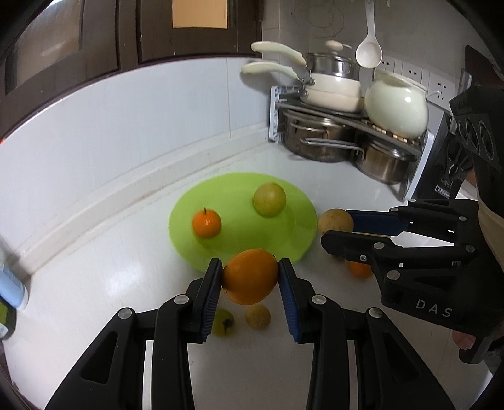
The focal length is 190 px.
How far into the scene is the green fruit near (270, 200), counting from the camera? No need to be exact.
273 millimetres.
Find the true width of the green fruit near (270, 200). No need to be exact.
51 millimetres.
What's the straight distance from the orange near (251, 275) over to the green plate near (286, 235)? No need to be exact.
168 millimetres.
